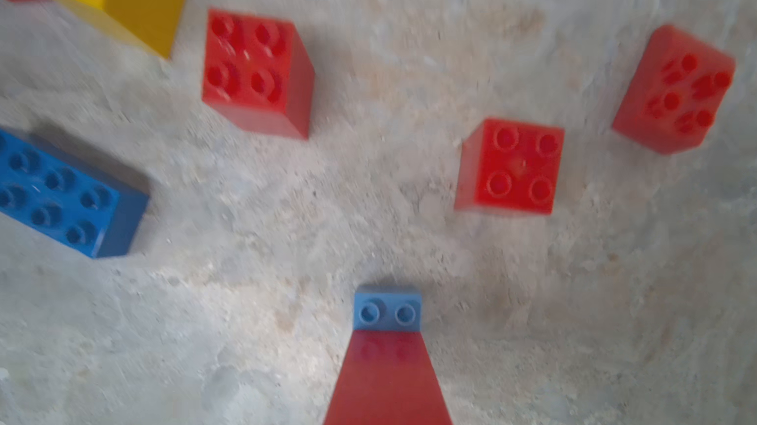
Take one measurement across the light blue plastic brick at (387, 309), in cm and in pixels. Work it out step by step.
True size ≈ 3.0 cm
Edges: (353, 308), (421, 310)
Size in pixels = sqrt((421 - 353)^2 + (310 - 308)^2) = 68 px
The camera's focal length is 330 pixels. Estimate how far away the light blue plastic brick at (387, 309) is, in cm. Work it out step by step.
Distance = focal length * true size / size in pixels = 330 * 3.0 / 68 = 14.6 cm
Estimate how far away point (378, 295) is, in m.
0.151
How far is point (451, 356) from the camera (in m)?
0.174
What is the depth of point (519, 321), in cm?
17.4
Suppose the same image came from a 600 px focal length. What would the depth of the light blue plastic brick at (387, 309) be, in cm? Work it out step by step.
Distance = focal length * true size / size in pixels = 600 * 3.0 / 68 = 26.5 cm
